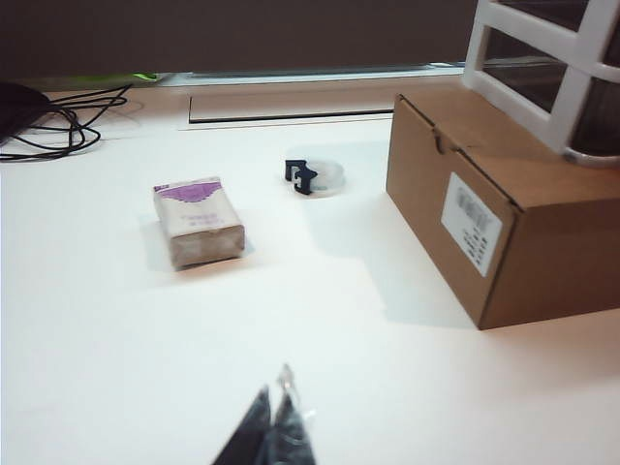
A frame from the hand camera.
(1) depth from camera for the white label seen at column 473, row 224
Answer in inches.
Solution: 10.5 in
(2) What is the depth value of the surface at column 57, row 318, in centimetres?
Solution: 27.7 cm
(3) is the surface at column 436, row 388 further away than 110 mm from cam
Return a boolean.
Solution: True
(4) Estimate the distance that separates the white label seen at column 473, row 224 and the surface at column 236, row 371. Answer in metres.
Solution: 0.163 m
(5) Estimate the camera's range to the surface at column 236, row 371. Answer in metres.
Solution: 0.248 m
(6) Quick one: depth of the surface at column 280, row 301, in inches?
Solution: 11.5 in
